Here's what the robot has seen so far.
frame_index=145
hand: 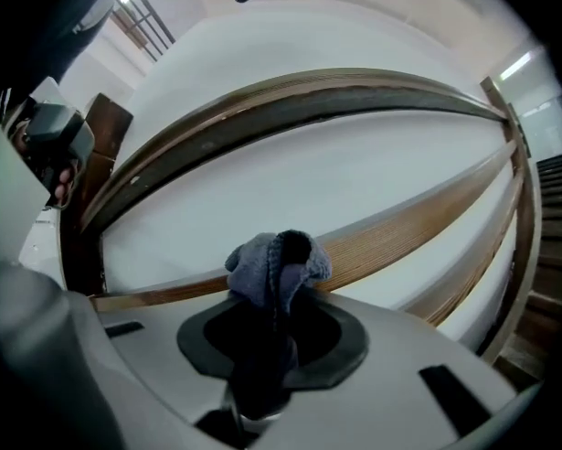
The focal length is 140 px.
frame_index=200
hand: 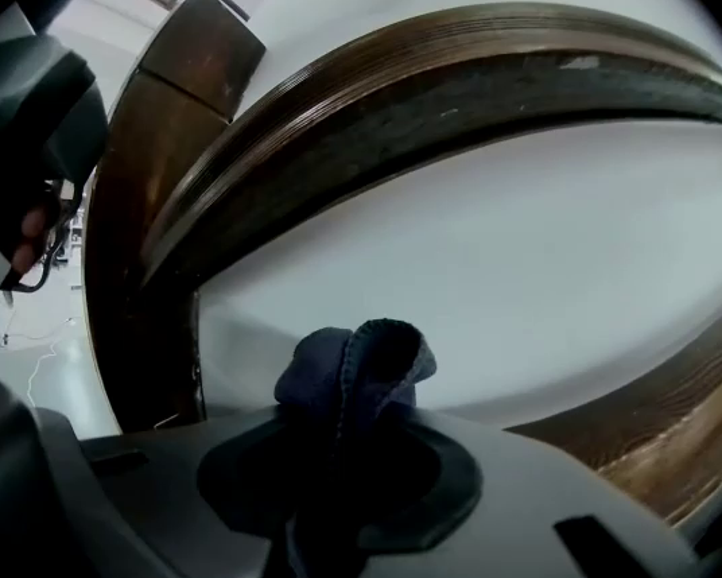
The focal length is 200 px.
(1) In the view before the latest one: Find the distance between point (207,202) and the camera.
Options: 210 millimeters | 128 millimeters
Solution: 210 millimeters
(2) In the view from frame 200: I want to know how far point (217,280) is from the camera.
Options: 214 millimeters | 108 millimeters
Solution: 214 millimeters
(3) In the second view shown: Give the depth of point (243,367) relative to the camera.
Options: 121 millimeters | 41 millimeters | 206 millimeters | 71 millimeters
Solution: 206 millimeters
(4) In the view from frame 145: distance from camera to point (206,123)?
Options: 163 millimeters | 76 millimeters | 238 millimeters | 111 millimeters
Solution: 111 millimeters
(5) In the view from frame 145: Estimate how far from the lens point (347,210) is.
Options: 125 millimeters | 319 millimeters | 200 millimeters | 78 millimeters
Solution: 200 millimeters
